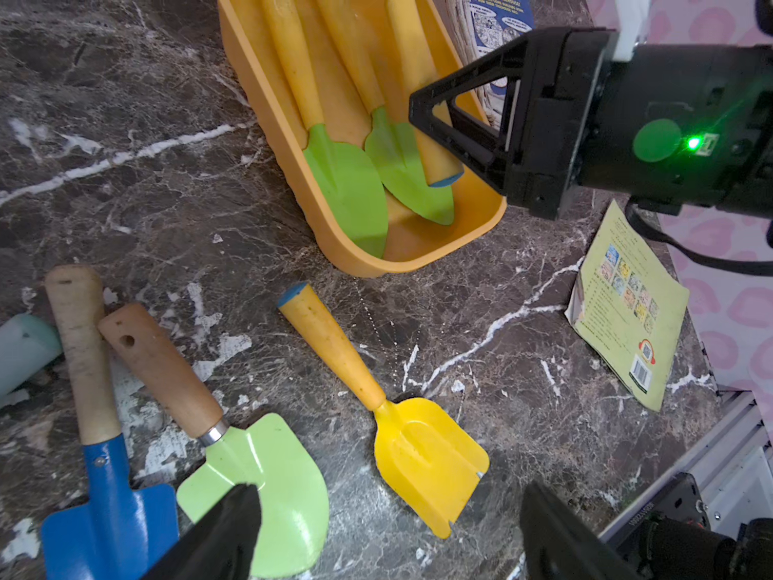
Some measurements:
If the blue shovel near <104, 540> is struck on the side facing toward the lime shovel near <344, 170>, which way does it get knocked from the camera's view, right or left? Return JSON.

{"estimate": "left"}

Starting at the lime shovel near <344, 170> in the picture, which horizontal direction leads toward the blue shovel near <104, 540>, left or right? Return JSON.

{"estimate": "left"}

